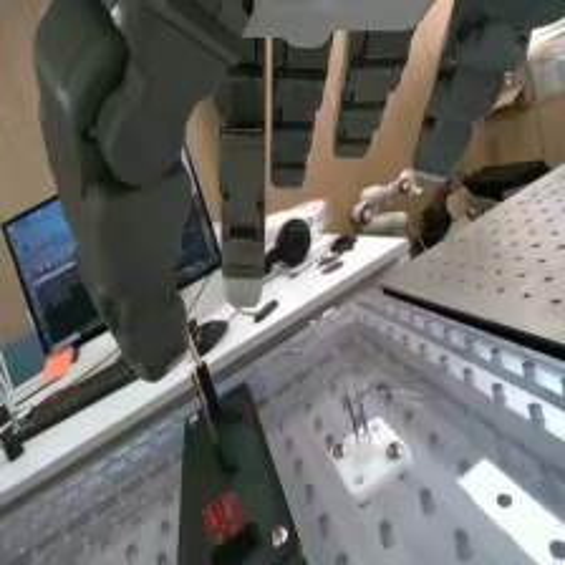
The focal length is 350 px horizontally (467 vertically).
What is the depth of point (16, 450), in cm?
72.7
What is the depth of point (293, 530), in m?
0.190
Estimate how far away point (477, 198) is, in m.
2.590
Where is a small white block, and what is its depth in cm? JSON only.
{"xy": [369, 462], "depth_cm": 20.1}
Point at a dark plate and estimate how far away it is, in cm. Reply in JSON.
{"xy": [258, 442], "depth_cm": 26.7}
